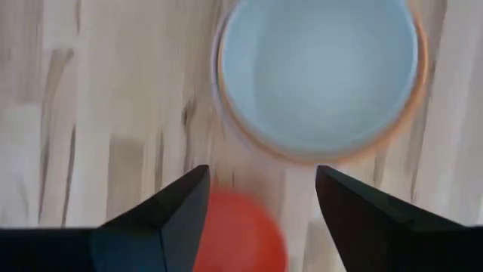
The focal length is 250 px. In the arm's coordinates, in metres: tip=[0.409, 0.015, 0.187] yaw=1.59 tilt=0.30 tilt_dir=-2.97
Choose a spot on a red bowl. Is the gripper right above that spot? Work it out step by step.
Red bowl: at (241, 234)
Where the gripper would land: (259, 149)
Gap right in the image ≈ -0.019 m
Gap up in the image ≈ -0.118 m
Image right, in the arm's axes = (cos(yaw), sin(yaw)) = (cos(1.59), sin(1.59)) = (-0.019, 1.000)
Image up, in the arm's axes = (-sin(yaw), cos(yaw)) = (-1.000, -0.019)
Move = gap right × image right + gap up × image up = -0.019 × (-0.019, 1.000) + (-0.118) × (-1.000, -0.019) = (0.118, -0.017) m
New position = tip + move = (0.409, 0.015) + (0.118, -0.017) = (0.527, -0.002) m
Distance to move = √(0.118² + (-0.017)²) = 0.119 m
Lined up (within 0.02 m)? 0.119 ≥ 0.02, so no
